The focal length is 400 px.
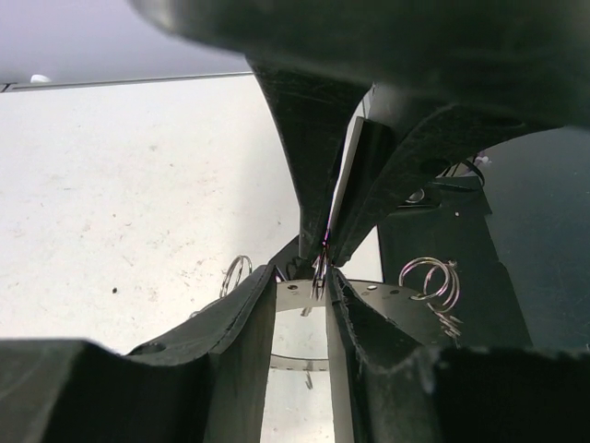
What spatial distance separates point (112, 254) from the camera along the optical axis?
0.49 m

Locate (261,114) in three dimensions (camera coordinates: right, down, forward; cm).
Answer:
(-5.3, -16.9, 63.9)

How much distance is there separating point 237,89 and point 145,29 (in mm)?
216

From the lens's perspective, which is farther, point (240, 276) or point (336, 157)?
point (240, 276)

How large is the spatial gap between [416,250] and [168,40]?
0.60 meters

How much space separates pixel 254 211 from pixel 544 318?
13.48 inches

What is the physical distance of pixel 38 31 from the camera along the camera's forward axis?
29.69 inches

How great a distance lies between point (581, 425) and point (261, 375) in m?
0.09

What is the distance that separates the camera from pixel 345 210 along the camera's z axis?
0.14 metres

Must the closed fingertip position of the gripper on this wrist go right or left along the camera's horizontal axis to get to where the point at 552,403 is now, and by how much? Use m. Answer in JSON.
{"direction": "right", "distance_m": 0.018}

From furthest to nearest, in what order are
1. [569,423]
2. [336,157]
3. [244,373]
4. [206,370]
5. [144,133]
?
[144,133] → [336,157] → [244,373] → [206,370] → [569,423]

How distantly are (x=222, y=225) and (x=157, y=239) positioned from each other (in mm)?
82

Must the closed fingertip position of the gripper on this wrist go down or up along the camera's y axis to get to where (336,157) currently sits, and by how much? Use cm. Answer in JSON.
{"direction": "up", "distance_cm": 3.6}

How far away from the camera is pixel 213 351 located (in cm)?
7.1

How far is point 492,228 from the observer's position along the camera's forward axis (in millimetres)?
453

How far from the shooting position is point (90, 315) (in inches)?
17.42

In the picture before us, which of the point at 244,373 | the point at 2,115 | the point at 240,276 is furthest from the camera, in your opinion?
the point at 2,115

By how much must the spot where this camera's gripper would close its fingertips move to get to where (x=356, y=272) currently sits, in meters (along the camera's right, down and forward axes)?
(0.066, 0.038, 0.287)

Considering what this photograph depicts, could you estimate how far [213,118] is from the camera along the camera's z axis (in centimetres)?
64.8

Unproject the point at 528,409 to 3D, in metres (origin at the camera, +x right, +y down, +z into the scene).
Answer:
(0.018, 0.014, 0.029)

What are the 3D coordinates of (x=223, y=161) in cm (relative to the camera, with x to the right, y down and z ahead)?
(-10.1, -8.5, 57.8)

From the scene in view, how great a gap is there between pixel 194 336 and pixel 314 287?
91mm

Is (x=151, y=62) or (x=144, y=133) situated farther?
(x=151, y=62)

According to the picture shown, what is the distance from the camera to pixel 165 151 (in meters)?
0.61

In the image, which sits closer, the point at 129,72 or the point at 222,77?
the point at 222,77

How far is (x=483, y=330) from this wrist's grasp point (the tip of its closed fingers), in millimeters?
304

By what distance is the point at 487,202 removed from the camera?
1.558 ft
